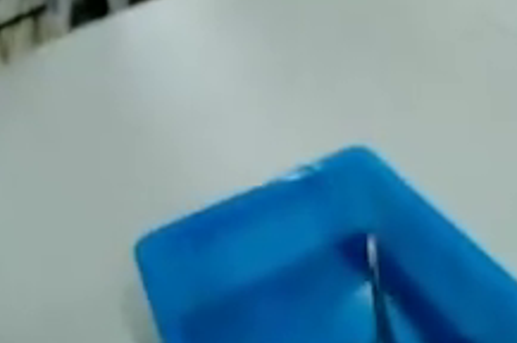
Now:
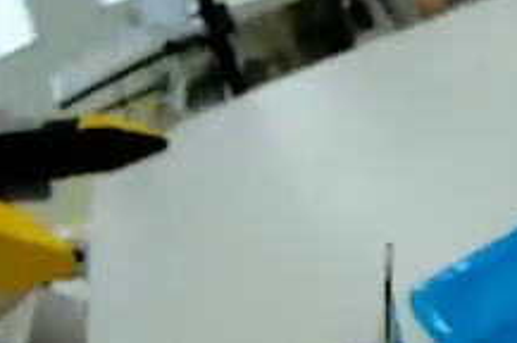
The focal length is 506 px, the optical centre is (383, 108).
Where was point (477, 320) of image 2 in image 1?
[222, 275]
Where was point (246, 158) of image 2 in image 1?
[79, 87]
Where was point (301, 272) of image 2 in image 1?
[93, 208]
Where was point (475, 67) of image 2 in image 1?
[319, 7]
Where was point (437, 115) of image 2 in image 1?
[264, 54]
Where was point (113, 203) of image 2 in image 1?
out of view
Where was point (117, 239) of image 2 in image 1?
out of view
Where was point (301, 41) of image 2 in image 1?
out of view
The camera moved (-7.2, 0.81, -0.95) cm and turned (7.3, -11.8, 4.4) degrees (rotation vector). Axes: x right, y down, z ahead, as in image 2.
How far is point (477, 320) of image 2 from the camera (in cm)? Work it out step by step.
Same point in image 1: (222, 275)
Lens distortion: too large to triangulate
Depth by eye ≈ 23.9 cm
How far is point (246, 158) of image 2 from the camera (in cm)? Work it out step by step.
Same point in image 1: (79, 87)
Lens distortion: too large to triangulate
Depth by eye ≈ 54.2 cm
